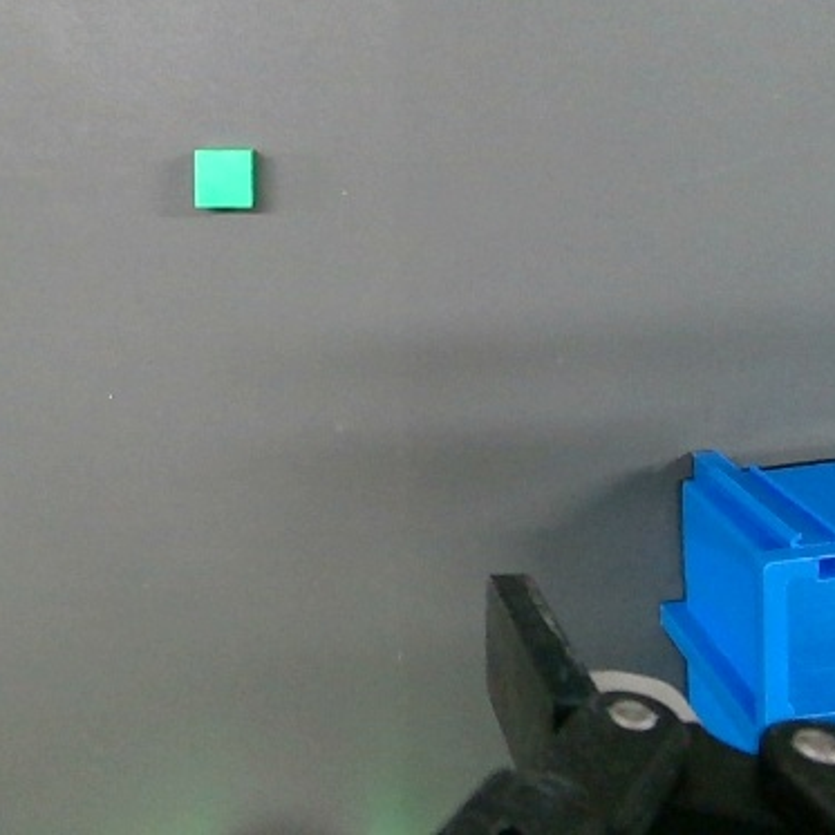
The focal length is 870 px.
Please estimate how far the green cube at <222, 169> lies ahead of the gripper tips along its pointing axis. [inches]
15.0 in
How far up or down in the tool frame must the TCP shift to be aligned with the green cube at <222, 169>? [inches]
up 4.5 in
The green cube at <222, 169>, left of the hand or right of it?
left
